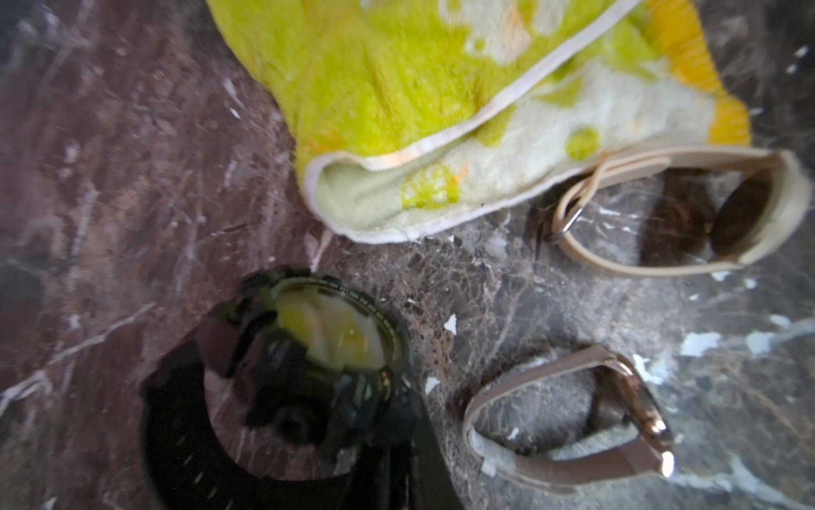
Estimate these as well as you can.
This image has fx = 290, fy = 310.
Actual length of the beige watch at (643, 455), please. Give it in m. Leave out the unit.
0.070
